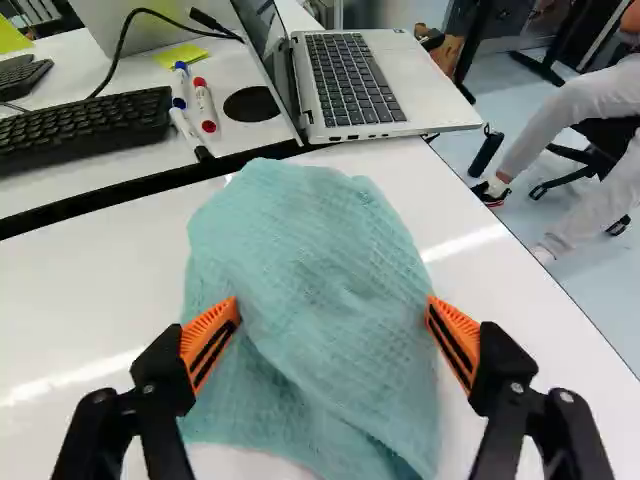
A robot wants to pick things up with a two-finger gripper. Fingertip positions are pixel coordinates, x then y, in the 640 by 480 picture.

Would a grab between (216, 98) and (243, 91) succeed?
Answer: No

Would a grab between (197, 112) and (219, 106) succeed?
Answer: Yes

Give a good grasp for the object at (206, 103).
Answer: [[193, 110], [222, 104]]

